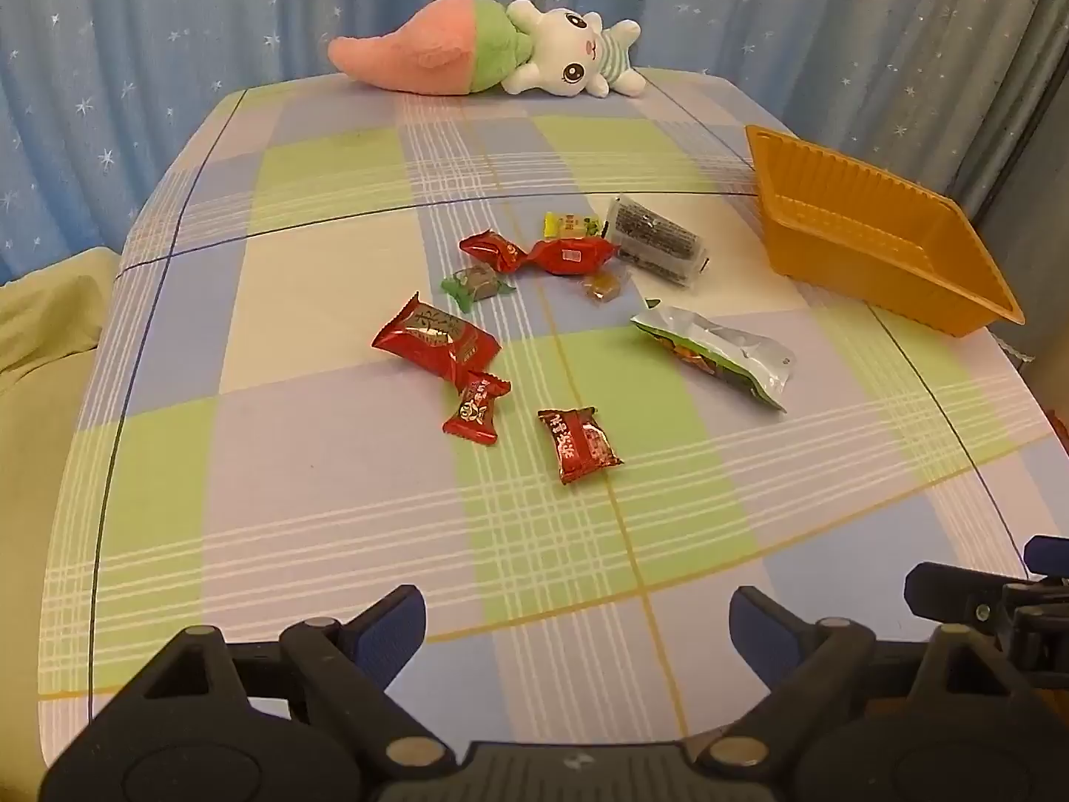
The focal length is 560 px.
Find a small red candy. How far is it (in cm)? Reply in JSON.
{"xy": [442, 343], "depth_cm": 30.5}
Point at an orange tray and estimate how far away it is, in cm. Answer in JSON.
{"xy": [848, 226], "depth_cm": 51.3}
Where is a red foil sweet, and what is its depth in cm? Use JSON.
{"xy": [581, 443], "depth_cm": 29.6}
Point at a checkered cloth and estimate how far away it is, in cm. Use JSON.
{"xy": [260, 470], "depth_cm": 27.5}
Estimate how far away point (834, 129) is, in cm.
89.9
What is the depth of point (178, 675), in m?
0.072
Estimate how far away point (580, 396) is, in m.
0.332
